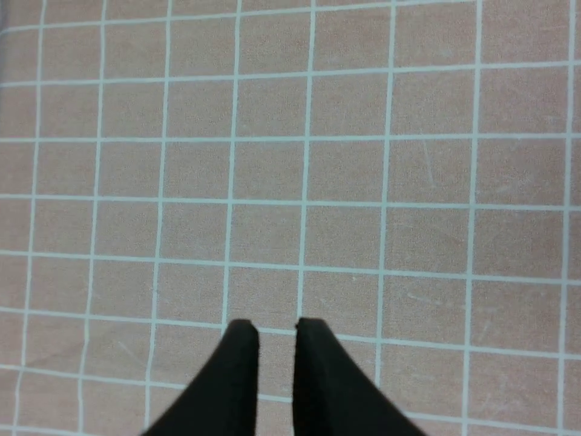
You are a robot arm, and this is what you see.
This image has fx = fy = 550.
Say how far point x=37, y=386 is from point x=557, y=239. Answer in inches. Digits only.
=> 13.0
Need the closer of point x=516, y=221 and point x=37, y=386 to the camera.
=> point x=516, y=221
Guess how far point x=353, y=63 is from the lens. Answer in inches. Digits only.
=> 12.6
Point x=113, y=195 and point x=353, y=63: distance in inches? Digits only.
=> 6.8
